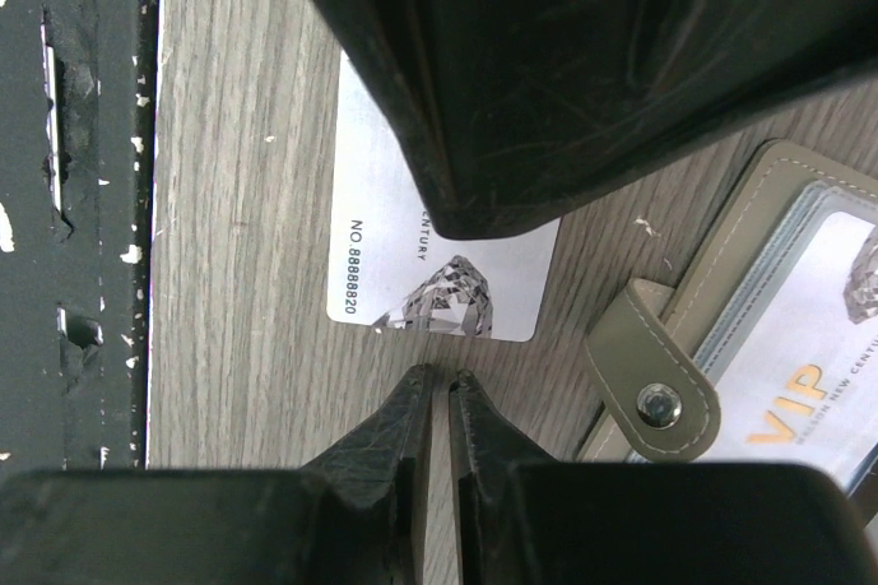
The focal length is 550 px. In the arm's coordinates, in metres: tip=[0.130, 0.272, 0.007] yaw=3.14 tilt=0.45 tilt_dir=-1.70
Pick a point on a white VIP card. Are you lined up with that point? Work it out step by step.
White VIP card: at (867, 306)
Where the gripper would land: (438, 377)
Gap right in the picture ≈ 0.105 m
Gap up in the picture ≈ 0.024 m
Picture right, in the arm's axes = (cos(yaw), sin(yaw)) = (cos(3.14), sin(3.14)) = (-1.000, 0.002)
Picture up, in the arm's axes = (-sin(yaw), cos(yaw)) = (-0.002, -1.000)
Move = gap right × picture right + gap up × picture up = 0.105 × (-1.000, 0.002) + 0.024 × (-0.002, -1.000) = (-0.105, -0.024) m
Target = tip + move = (0.130, 0.272) + (-0.105, -0.024) = (0.025, 0.248) m
Length of the move = √((-0.105)² + (-0.024)²) = 0.108 m
Lined up (within 0.02 m)? 0.108 ≥ 0.02, so no
